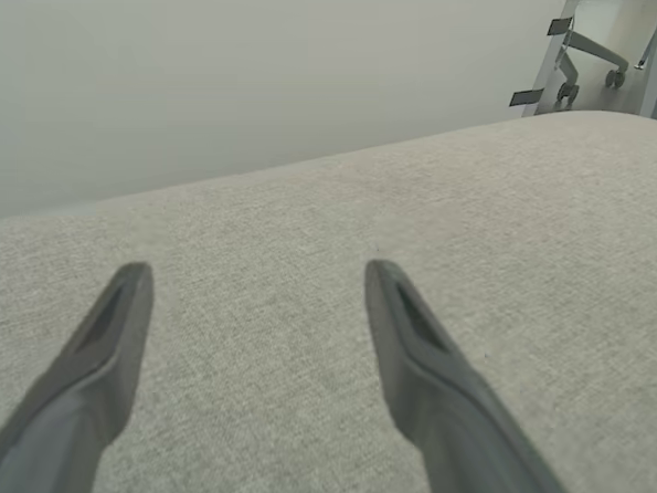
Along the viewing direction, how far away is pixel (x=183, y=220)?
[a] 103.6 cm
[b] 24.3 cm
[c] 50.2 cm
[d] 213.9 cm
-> b
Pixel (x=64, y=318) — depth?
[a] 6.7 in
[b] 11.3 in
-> a
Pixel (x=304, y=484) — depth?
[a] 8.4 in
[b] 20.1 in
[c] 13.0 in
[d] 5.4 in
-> d
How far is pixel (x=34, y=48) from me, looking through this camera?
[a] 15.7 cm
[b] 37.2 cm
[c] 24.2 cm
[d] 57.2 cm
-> b
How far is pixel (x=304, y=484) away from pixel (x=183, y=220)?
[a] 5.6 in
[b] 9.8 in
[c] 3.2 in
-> a
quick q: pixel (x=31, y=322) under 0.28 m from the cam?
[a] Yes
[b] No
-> a
